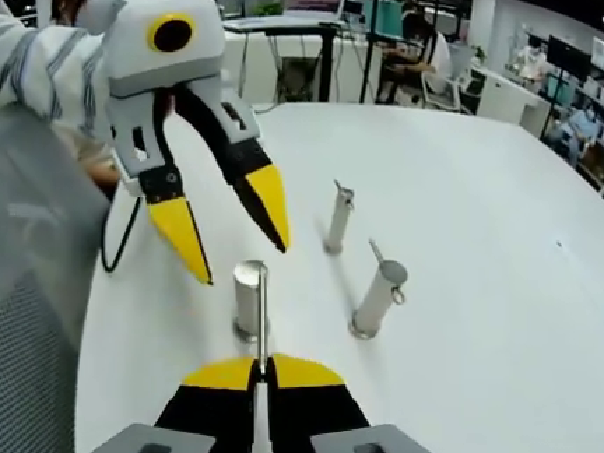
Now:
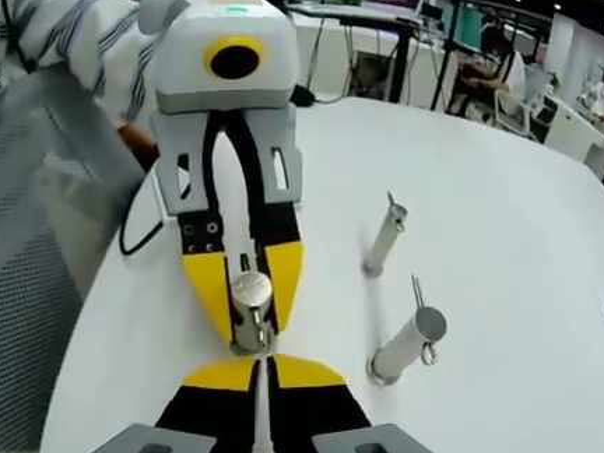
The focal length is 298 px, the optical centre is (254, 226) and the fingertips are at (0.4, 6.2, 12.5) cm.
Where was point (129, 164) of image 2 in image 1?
[94, 194]
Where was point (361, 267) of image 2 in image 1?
[323, 249]
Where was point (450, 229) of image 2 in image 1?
[396, 202]
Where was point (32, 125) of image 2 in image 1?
[0, 167]
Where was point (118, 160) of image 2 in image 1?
[83, 190]
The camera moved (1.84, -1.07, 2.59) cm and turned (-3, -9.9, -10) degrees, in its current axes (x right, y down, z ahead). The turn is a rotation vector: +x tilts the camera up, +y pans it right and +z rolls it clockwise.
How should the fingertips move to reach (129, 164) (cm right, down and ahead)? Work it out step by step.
In image 1: (94, 194)
Lens distortion: too large to triangulate
Depth by eye ~ 29.9 cm
Right of the camera ~ -13.6 cm
Down from the camera ~ -6.8 cm
From the fingertips = (right, down, depth) - fingertips = (-13.6, -6.8, 29.9) - (0.4, 6.2, 12.5) = (-14.0, -13.0, 17.4) cm
Is that point where the fingertips would close? no
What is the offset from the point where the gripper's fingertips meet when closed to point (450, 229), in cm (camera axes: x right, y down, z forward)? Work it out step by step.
In image 1: (396, 202)
Lens distortion: too large to triangulate
Depth by eye ~ 25.5 cm
Right of the camera ~ 19.9 cm
Down from the camera ~ 0.4 cm
From the fingertips = (right, down, depth) - fingertips = (19.9, 0.4, 25.5) - (0.4, 6.2, 12.5) = (19.5, -5.8, 13.0) cm
Is that point where the fingertips would close? no
